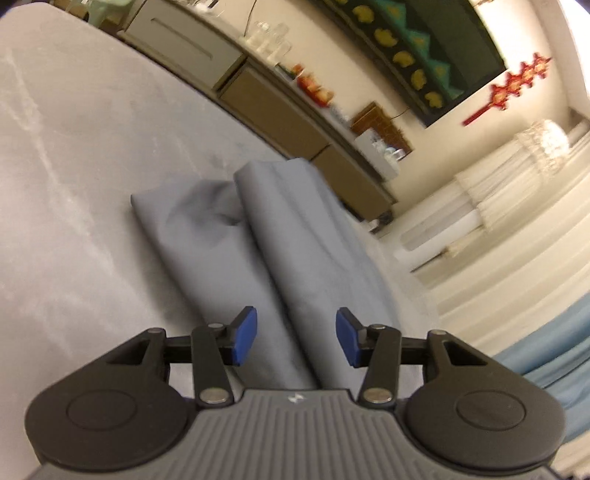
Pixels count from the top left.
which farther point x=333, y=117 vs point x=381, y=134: Point x=381, y=134.
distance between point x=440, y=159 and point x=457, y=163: 16 centimeters.
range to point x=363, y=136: 134 centimeters.
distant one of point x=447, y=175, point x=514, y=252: Point x=447, y=175.
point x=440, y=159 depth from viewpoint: 171 centimeters.
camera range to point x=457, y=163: 173 centimeters.
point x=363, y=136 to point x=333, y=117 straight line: 19 centimeters.
